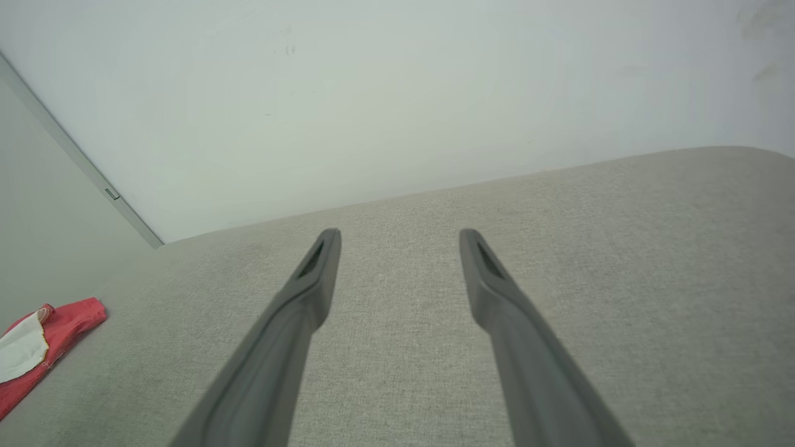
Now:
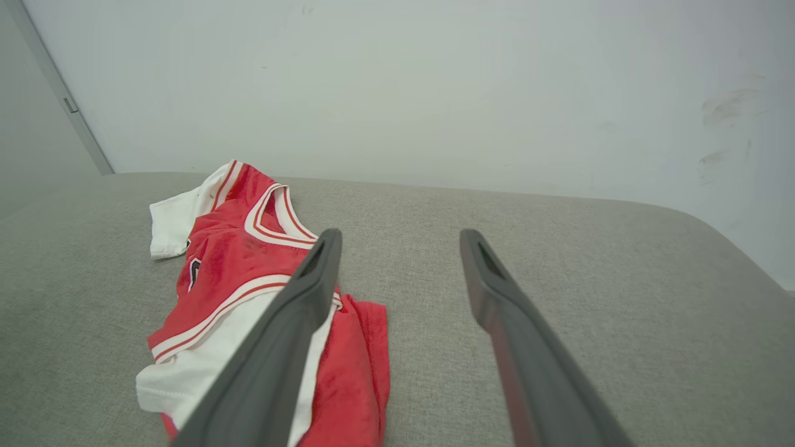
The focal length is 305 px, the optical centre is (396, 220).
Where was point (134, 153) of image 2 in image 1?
[176, 222]
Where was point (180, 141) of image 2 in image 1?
[211, 202]
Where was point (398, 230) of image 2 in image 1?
[422, 243]
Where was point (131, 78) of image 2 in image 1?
[156, 156]
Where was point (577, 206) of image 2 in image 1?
[616, 170]
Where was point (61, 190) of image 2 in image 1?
[117, 272]
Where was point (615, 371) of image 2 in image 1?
[699, 361]
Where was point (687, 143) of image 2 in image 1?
[727, 67]
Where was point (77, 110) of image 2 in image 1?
[119, 196]
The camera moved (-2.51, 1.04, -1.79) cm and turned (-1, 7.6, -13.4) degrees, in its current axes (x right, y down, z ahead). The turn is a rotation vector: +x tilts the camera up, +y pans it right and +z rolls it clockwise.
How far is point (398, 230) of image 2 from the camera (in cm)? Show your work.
Same point in image 1: (422, 243)
Lens distortion: small
With the camera's turn undone = (422, 243) rotated by (1, -7.6, 13.4) degrees = (376, 238)
Disparity in x = 376 - 398 = -22 px
Pixels from centre = 376 - 396 = -20 px
Depth = (focal length * move right - pixels from centre * move ahead) / disparity = (305 * (-2.51) - (-20) * (-1.79)) / (-22) = (-765.55 - 35.8) / (-22) = -801.35 / (-22) = 36.4 cm
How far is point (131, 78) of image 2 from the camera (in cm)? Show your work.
Same point in image 1: (156, 156)
Lens distortion: too large to triangulate
Depth: about 64.9 cm
